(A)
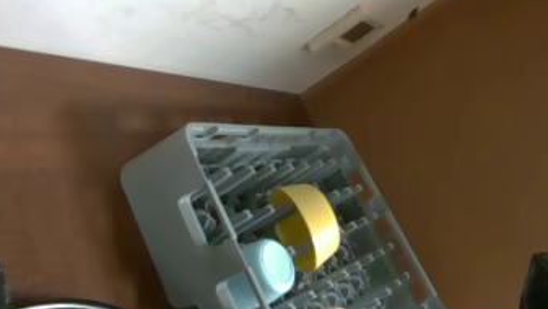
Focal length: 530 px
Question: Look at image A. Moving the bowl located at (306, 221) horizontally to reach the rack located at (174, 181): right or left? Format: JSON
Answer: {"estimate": "left"}

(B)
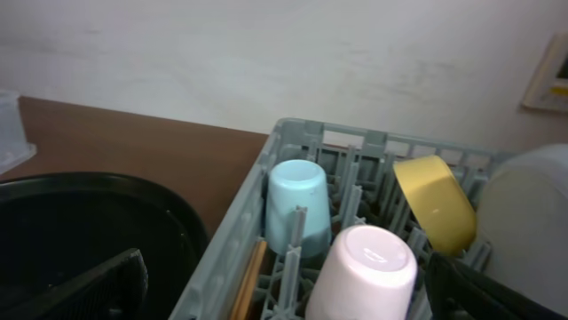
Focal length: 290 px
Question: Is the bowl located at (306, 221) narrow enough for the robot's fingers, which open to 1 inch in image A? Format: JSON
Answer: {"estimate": false}

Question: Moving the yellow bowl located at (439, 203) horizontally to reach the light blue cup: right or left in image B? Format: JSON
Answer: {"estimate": "left"}

